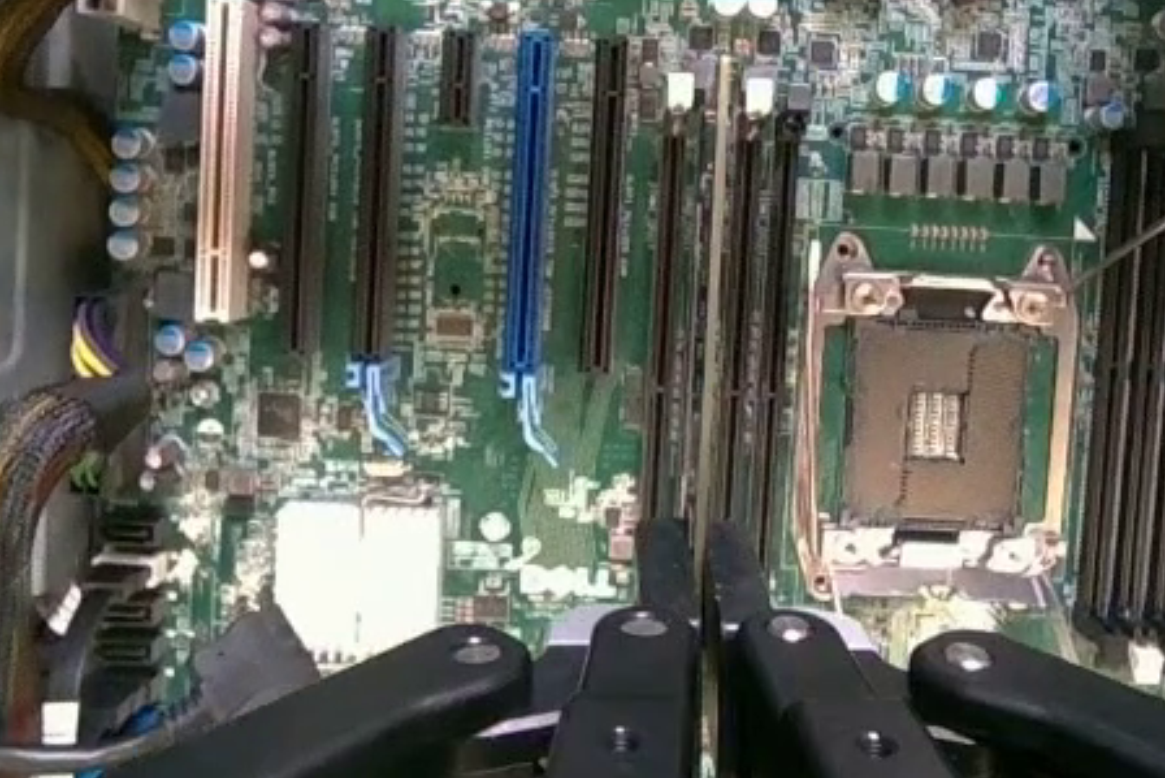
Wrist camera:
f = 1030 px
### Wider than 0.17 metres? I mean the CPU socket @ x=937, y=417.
No.

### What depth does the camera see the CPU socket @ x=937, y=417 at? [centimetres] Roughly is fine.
Approx. 28 centimetres.

